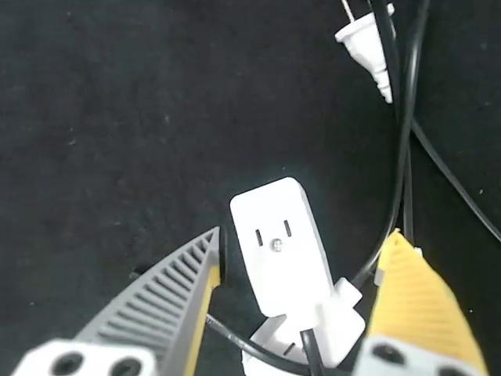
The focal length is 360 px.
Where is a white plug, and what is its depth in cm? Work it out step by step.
Position in the image: (277, 233)
Endpoints: (261, 187), (308, 328)
Size in the image = √((308 − 261)² + (328 − 187)²) = 149 px
Real size ≈ 5.5 cm
Distance = focal length × real size ÷ size in the image = 360 × 5.5 ÷ 149 = 13.3 cm
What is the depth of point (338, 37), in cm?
15.7
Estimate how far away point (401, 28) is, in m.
0.16
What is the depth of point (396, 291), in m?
0.10
